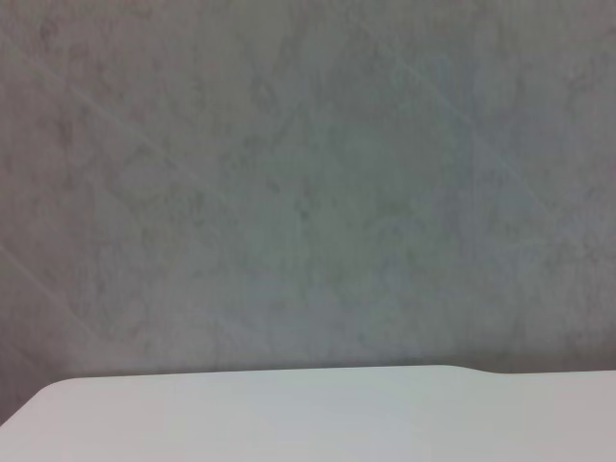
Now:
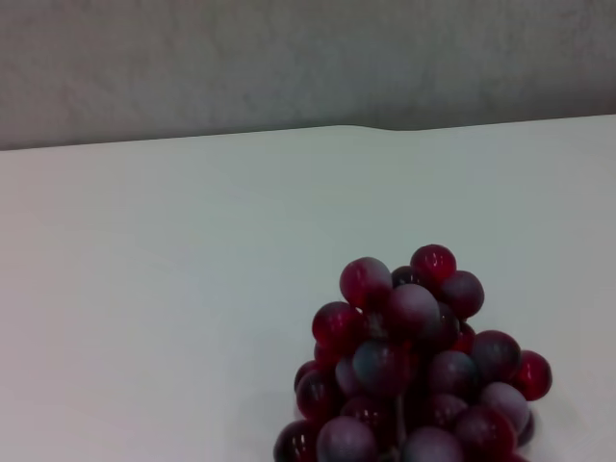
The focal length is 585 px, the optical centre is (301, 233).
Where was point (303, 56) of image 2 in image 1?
[410, 305]
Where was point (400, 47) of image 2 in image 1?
[492, 302]
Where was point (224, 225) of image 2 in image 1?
[352, 449]
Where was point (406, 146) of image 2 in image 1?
[505, 387]
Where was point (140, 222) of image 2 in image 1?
[278, 442]
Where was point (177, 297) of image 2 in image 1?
out of view
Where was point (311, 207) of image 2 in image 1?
[427, 437]
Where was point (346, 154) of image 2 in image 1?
[450, 391]
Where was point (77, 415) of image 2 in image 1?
out of view
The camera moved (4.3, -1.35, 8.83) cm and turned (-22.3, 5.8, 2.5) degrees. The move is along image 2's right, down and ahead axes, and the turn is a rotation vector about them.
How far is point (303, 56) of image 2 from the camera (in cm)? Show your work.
In image 1: (410, 305)
Lens distortion: small
Without the rotation = (410, 305) rotated by (22.3, -5.8, -2.5) degrees = (349, 70)
Parallax in x = 349 - 303 = 46 px
Pixels from centre = 349 - 301 = 48 px
Depth = (focal length * move right - pixels from centre * move ahead) / parallax = (585 * 4.3 - 48 * 8.83) / 46 = (2515.5 - 423.84) / 46 = 2091.66 / 46 = 45.5 cm
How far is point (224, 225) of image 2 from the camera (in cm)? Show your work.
In image 1: (352, 449)
Lens distortion: small
Without the rotation = (352, 449) rotated by (22.3, -5.8, -2.5) degrees = (295, 211)
Parallax in x = 295 - 224 = 71 px
Pixels from centre = 295 - 301 = -6 px
Depth = (focal length * move right - pixels from centre * move ahead) / parallax = (585 * 4.3 - (-6) * 8.83) / 71 = (2515.5 - (-52.98)) / 71 = 2568.48 / 71 = 36.2 cm
